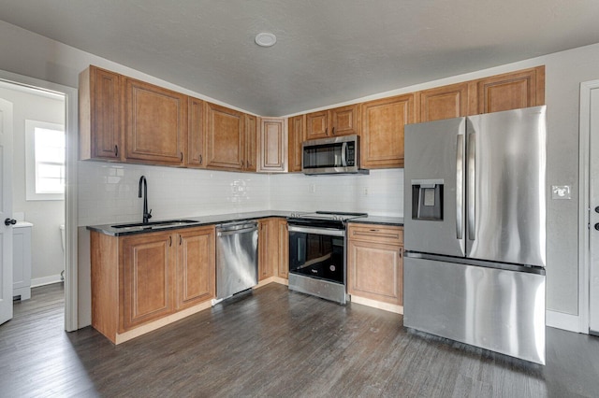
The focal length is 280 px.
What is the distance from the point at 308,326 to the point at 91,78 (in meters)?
2.88

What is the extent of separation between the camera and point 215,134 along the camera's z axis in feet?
11.2

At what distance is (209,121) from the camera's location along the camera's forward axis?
331 centimetres

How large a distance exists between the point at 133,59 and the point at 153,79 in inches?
17.0

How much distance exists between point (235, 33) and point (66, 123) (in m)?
1.72

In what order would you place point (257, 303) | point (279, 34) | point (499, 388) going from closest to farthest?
1. point (499, 388)
2. point (279, 34)
3. point (257, 303)

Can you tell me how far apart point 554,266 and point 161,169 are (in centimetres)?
412

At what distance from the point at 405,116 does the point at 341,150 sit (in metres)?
0.81

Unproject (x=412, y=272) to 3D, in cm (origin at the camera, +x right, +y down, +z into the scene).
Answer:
(102, 66, 254)

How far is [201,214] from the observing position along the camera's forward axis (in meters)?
3.69

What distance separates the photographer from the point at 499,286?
7.00 feet

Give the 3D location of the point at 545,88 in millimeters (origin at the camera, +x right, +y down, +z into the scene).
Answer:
(2241, -1012, 2568)

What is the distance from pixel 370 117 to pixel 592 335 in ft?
9.43

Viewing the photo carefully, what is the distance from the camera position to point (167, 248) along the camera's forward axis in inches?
103

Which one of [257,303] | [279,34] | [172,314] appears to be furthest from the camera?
[257,303]

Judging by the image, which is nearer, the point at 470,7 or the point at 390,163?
the point at 470,7

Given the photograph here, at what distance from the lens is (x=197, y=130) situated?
3.20 meters

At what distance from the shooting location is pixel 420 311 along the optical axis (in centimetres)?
248

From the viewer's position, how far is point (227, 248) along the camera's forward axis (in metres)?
3.18

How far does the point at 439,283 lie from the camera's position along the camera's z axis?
2.39 m

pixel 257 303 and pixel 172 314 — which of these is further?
pixel 257 303

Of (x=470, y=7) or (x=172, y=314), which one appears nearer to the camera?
(x=470, y=7)

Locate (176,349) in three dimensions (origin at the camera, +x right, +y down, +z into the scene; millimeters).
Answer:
(-978, 1201, 2236)
